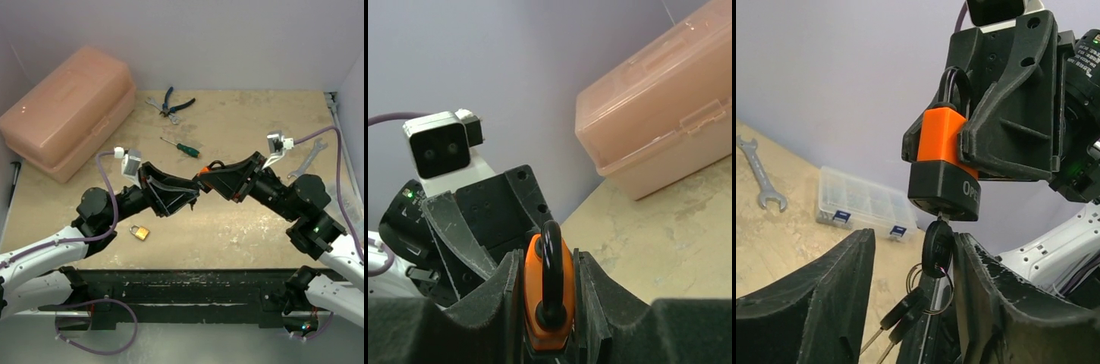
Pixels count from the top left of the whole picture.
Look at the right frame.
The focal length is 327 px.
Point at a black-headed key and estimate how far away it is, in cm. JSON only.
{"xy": [938, 247], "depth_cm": 13.6}
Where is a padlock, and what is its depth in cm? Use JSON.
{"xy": [941, 162], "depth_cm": 13.7}
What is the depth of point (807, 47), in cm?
68.9
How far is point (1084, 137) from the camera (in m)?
0.288
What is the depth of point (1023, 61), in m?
0.180
